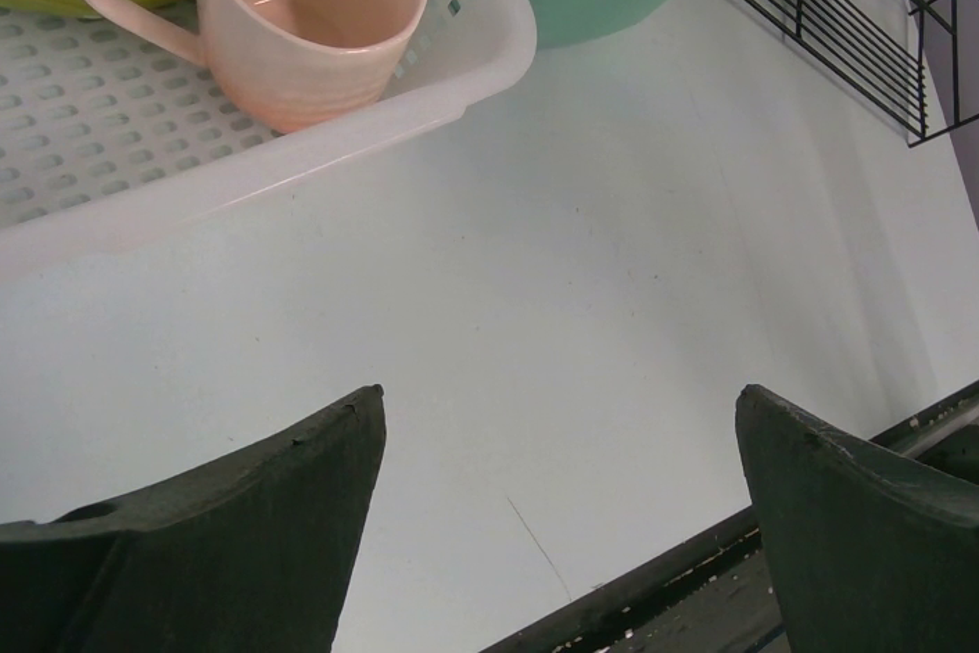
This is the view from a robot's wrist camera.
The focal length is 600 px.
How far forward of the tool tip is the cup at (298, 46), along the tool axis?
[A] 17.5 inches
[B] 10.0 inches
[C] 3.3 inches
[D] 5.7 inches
[D]
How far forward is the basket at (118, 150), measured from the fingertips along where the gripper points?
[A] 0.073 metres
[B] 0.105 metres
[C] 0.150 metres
[C]
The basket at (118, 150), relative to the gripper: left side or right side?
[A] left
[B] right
[A]
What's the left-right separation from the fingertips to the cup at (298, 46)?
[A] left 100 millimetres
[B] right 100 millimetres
[A]
